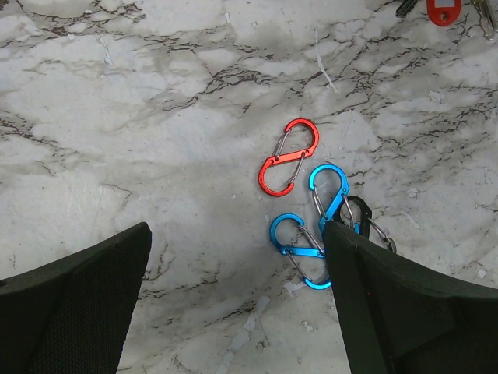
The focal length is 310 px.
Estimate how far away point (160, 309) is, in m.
0.170
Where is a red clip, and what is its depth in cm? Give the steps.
Location: (443, 12)
Edges: (428, 13), (459, 13)
Size in pixels = 459 − 428 = 31 px
Actual size ≈ 2.2 cm
Depth = focal length × actual size / size in pixels = 310 × 2.2 / 31 = 22.0 cm
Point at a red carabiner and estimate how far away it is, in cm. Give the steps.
Location: (278, 159)
Edges: (267, 193), (310, 121)
Size in pixels = √((310 − 267)² + (193 − 121)²) = 84 px
Actual size ≈ 5.1 cm
Depth = focal length × actual size / size in pixels = 310 × 5.1 / 84 = 18.8 cm
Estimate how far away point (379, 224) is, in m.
0.193
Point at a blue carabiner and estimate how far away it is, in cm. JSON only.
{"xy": [285, 249], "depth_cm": 17.8}
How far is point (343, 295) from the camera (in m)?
0.119
